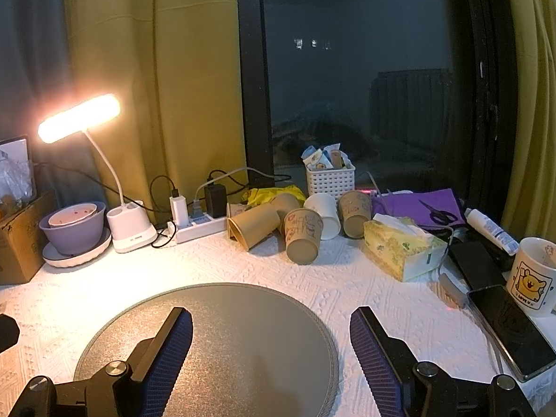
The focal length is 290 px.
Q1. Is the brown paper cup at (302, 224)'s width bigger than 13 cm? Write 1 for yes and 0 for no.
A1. 0

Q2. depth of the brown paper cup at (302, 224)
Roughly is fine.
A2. 48 cm

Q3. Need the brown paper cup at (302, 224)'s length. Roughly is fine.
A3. 10 cm

